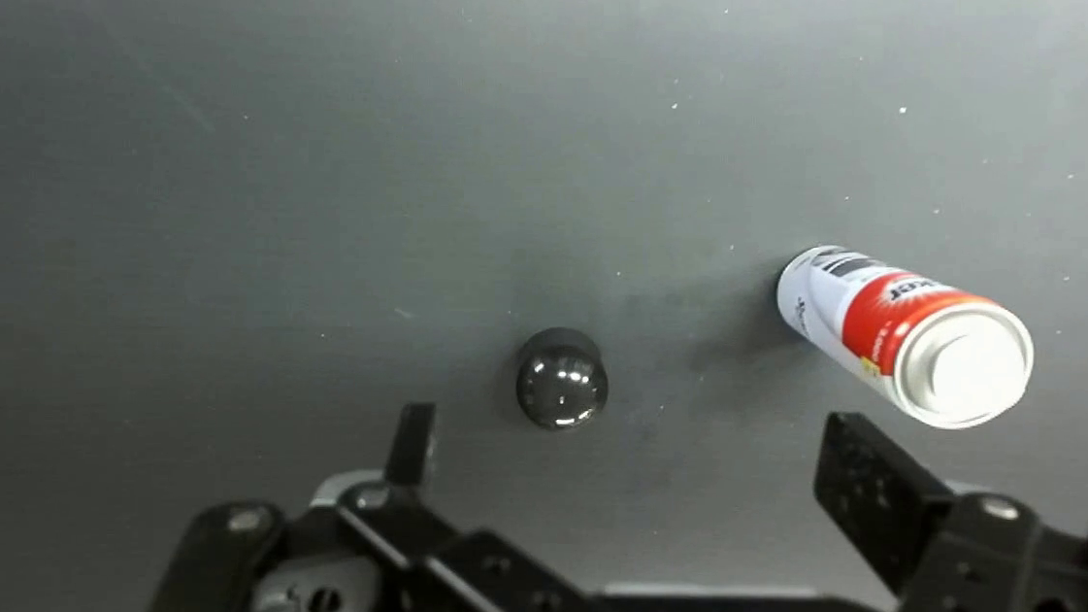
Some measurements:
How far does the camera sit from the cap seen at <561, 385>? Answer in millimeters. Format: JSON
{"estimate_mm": 389}
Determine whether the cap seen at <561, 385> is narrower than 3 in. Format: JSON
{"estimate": true}
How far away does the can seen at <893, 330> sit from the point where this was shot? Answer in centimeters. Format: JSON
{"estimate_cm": 28.6}
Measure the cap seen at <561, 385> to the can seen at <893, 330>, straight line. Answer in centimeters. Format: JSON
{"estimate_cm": 16.3}
